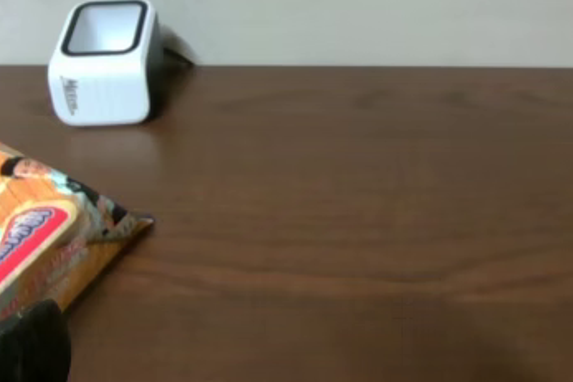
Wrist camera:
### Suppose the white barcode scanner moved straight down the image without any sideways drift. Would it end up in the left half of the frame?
yes

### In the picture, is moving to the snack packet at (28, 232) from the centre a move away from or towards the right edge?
away from

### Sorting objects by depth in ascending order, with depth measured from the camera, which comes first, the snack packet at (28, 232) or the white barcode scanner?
the snack packet

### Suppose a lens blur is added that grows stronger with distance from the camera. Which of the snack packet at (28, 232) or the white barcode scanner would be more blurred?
the white barcode scanner

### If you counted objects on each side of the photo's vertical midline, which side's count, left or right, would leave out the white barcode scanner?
right

